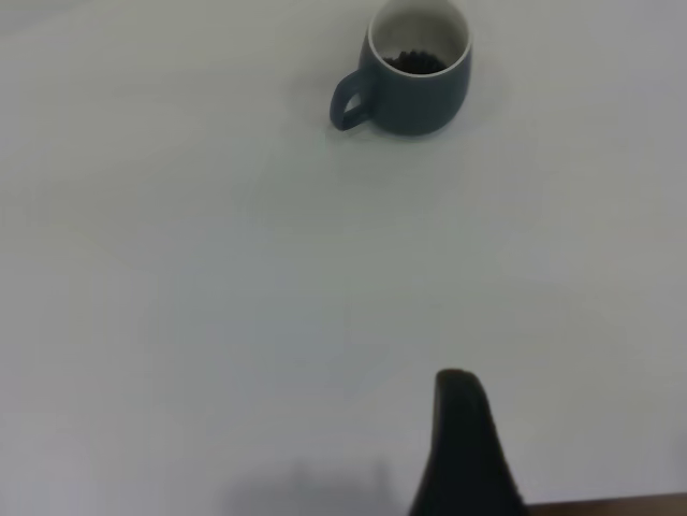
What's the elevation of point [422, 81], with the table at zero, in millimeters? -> 80
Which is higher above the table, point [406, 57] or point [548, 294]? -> point [406, 57]
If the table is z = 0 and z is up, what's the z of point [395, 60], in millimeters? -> 36
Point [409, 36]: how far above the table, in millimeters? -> 46
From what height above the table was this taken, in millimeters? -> 519
